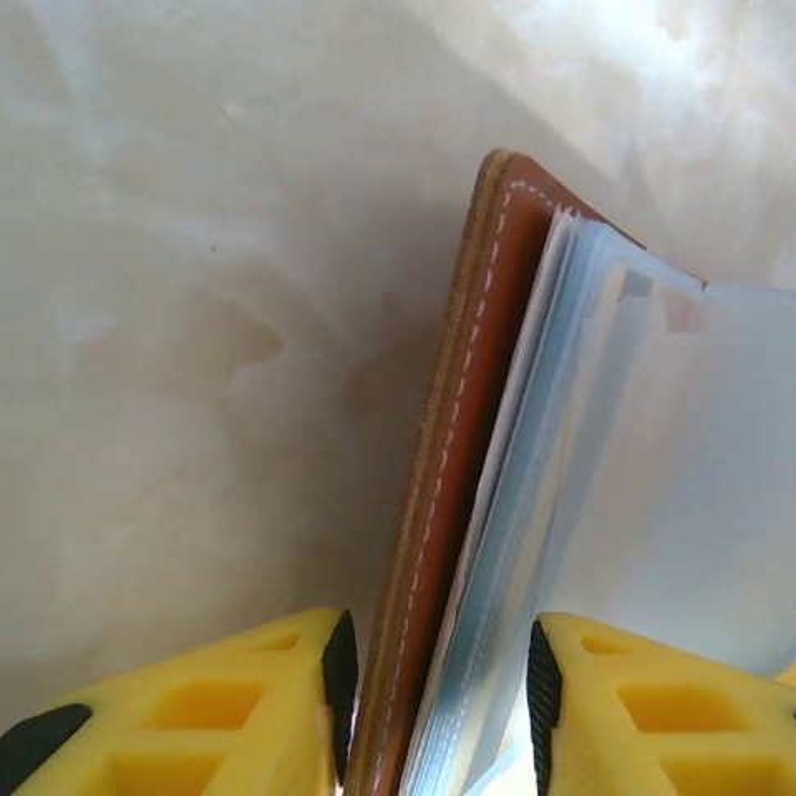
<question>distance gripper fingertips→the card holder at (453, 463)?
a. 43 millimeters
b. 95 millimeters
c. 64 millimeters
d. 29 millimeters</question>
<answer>d.</answer>
